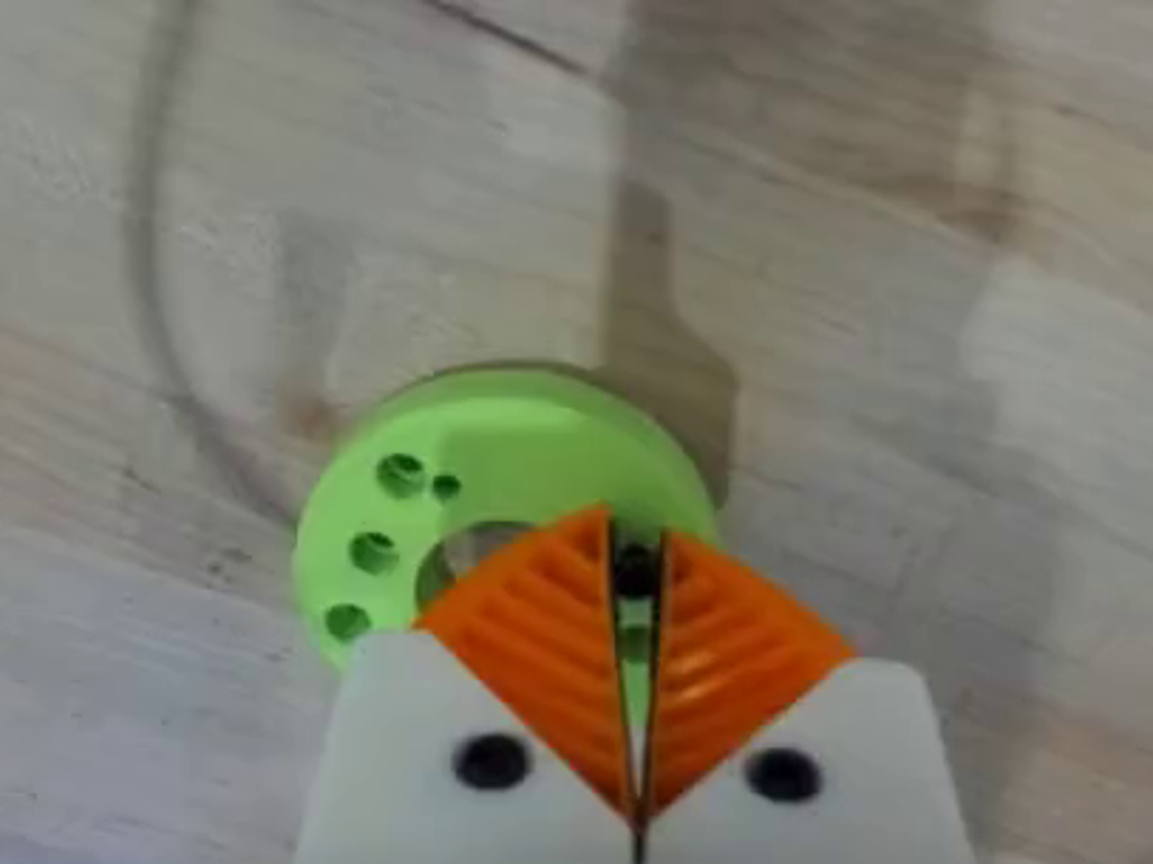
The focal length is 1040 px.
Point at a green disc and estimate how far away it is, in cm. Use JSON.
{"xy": [500, 443], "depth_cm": 19.5}
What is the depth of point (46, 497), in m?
0.226
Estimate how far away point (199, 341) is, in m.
0.208
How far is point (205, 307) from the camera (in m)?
0.204
